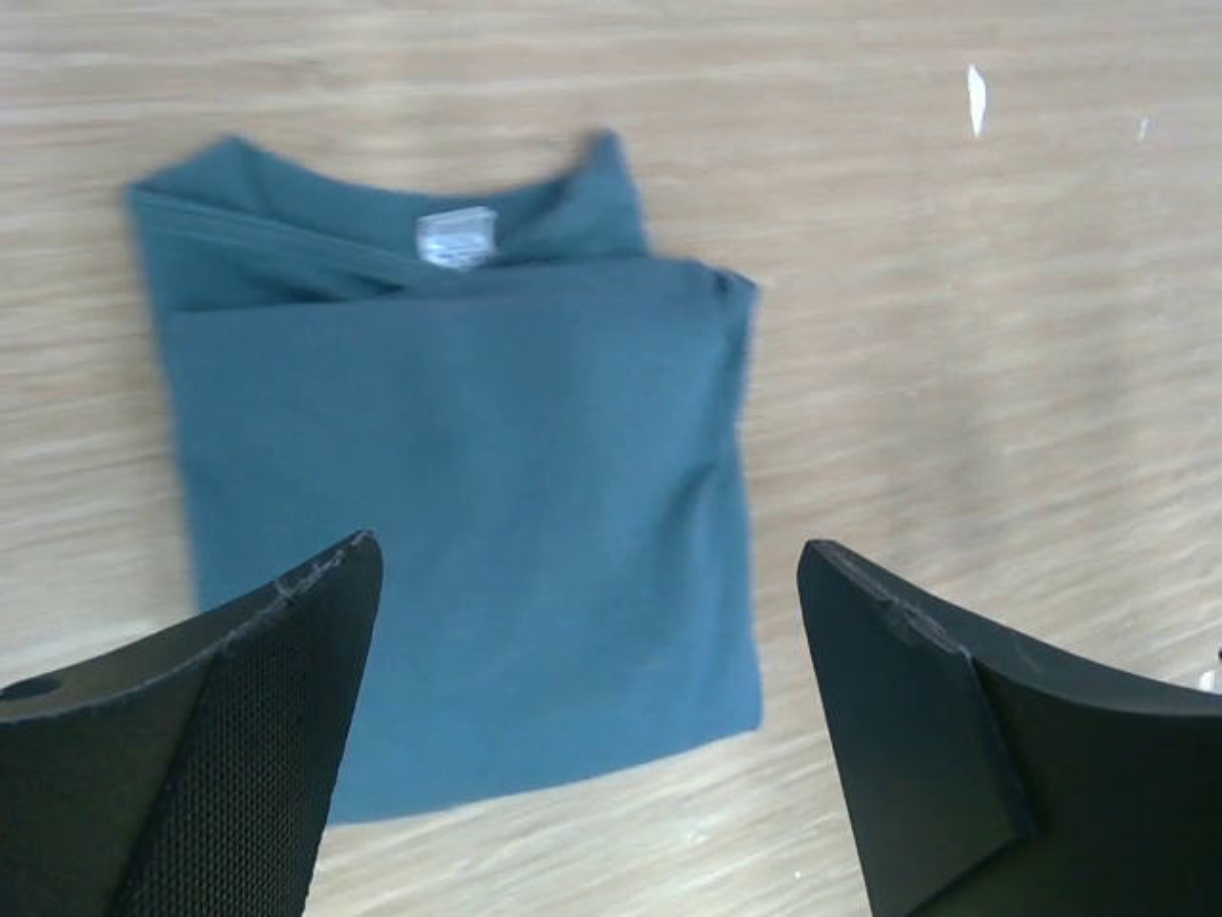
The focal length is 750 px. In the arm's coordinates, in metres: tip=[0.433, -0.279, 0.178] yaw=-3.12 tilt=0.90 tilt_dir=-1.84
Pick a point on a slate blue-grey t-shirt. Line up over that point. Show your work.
Slate blue-grey t-shirt: at (520, 415)
Going straight down, the gripper lands at: (482, 505)
Offset right in the image: about 0.014 m
Offset up in the image: about 0.032 m
Image right, in the arm's axes = (cos(yaw), sin(yaw)) = (cos(-3.12), sin(-3.12)) = (-1.000, -0.022)
Image up, in the arm's axes = (-sin(yaw), cos(yaw)) = (0.022, -1.000)
Move = offset right * image right + offset up * image up = 0.014 * (-1.000, -0.022) + 0.032 * (0.022, -1.000) = (-0.013, -0.032) m
Target = tip + move = (0.433, -0.279) + (-0.013, -0.032) = (0.420, -0.311) m
Length of the move = sqrt((-0.013)^2 + (-0.032)^2) = 0.035 m
Lined up before the move (within 0.02 m)? 0.035 >= 0.02, so no
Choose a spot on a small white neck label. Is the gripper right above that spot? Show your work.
Small white neck label: at (455, 239)
Going straight down, the gripper lands at: (482, 505)
Offset right in the image: about -0.004 m
Offset up in the image: about 0.099 m
Image right, in the arm's axes = (cos(yaw), sin(yaw)) = (cos(-3.12), sin(-3.12)) = (-1.000, -0.022)
Image up, in the arm's axes = (-sin(yaw), cos(yaw)) = (0.022, -1.000)
Move = offset right * image right + offset up * image up = -0.004 * (-1.000, -0.022) + 0.099 * (0.022, -1.000) = (0.006, -0.099) m
Target = tip + move = (0.433, -0.279) + (0.006, -0.099) = (0.439, -0.378) m
Length of the move = sqrt(0.006^2 + (-0.099)^2) = 0.099 m
Lined up (within 0.02 m)? 0.099 >= 0.02, so no
